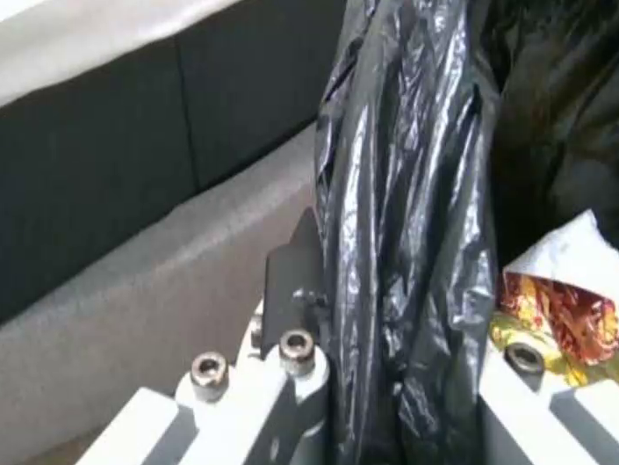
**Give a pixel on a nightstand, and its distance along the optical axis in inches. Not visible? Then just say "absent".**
absent

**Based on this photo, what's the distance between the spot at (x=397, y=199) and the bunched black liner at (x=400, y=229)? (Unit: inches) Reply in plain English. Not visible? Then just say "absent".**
0.2 inches

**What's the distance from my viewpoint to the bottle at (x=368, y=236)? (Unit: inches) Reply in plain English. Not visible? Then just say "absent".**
absent

